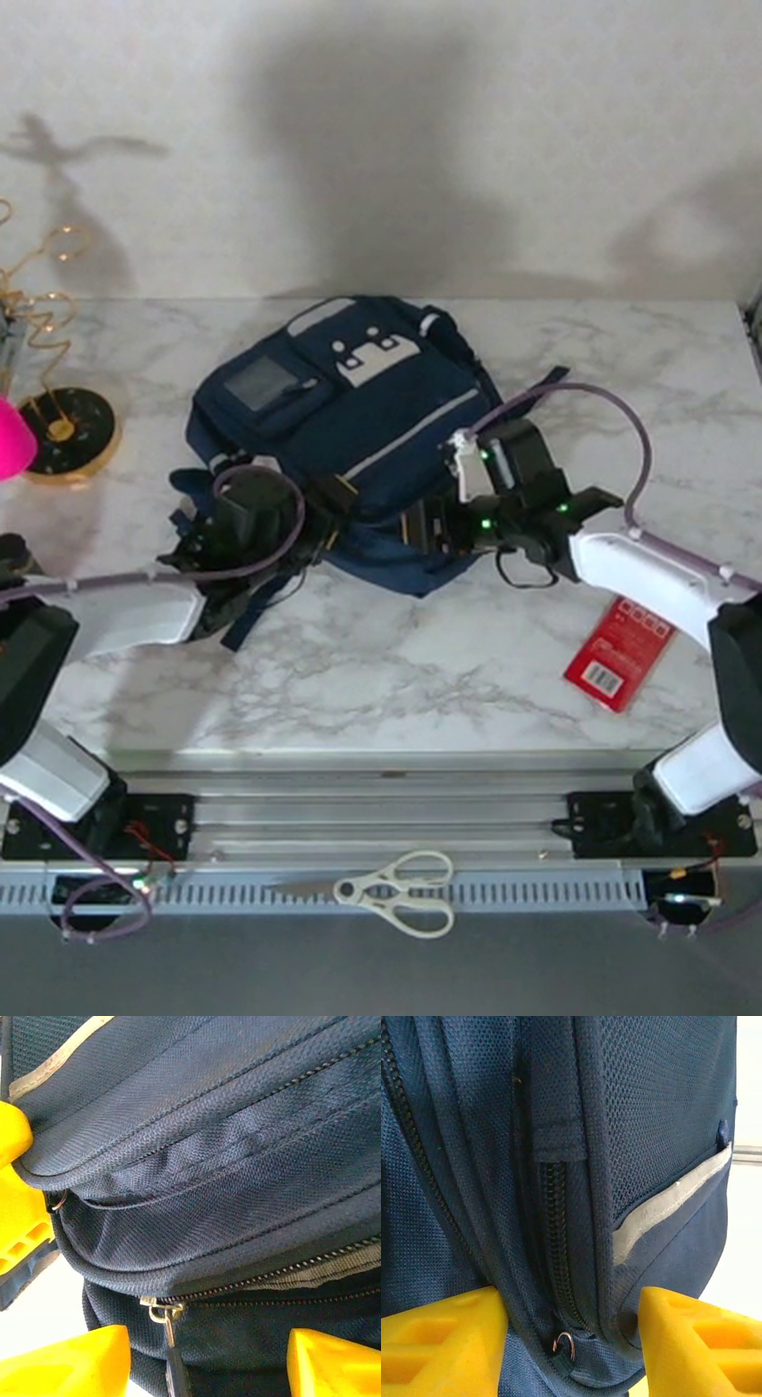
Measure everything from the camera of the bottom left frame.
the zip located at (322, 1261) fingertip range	0.037 metres.
